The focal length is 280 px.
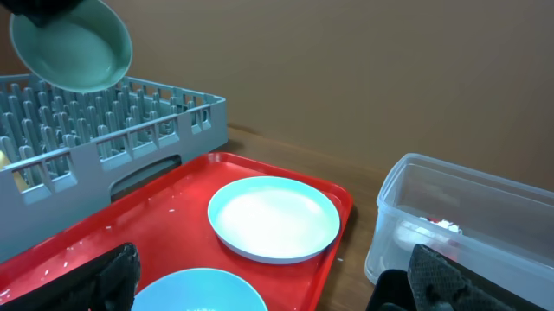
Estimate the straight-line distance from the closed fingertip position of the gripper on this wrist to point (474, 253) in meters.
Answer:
0.242

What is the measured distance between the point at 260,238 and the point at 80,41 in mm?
331

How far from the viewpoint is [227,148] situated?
632 mm

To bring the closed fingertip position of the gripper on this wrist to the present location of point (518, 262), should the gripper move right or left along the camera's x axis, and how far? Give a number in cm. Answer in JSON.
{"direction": "right", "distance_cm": 20.3}

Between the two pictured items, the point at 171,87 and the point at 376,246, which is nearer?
the point at 376,246

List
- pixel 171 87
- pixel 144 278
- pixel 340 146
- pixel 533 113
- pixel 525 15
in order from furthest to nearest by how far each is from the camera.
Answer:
pixel 171 87, pixel 340 146, pixel 533 113, pixel 525 15, pixel 144 278

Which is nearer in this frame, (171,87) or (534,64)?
(534,64)

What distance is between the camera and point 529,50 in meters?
0.430

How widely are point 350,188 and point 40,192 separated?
456mm

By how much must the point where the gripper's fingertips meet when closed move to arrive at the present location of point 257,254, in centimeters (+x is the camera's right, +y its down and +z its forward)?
(-1.9, 8.2, 23.4)

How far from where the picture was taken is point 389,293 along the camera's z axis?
290 mm

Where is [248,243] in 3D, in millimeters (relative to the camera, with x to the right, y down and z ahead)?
(-33, 113, 358)

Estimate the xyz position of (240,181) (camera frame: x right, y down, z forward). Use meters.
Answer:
(-0.056, 0.045, 0.466)

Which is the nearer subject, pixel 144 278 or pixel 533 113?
pixel 144 278

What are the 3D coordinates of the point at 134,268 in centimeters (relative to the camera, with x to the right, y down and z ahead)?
(-4.6, 3.8, 9.2)

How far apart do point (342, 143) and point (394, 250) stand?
1.163ft

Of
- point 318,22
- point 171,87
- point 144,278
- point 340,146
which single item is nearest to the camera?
point 144,278

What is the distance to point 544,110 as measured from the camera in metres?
0.447

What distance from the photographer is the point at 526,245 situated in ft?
1.223

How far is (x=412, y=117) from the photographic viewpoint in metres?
0.541

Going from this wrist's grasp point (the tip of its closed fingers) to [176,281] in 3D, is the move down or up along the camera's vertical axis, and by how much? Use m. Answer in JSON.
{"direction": "down", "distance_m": 0.078}

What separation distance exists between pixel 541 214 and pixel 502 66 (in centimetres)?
24.3

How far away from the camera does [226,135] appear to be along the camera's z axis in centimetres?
64.8

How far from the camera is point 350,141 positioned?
24.27 inches

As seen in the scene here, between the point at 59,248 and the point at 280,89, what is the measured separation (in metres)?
0.495

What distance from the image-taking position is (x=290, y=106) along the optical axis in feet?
2.147

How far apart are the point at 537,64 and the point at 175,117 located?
23.21 inches
